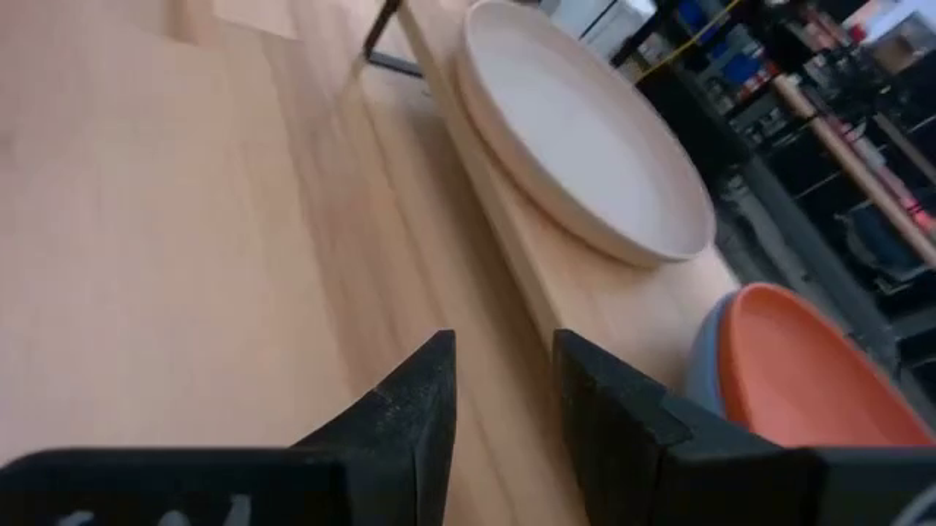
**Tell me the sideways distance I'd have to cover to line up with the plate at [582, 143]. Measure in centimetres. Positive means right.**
6

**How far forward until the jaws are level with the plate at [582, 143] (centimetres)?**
21

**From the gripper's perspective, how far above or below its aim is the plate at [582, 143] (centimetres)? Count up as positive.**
2

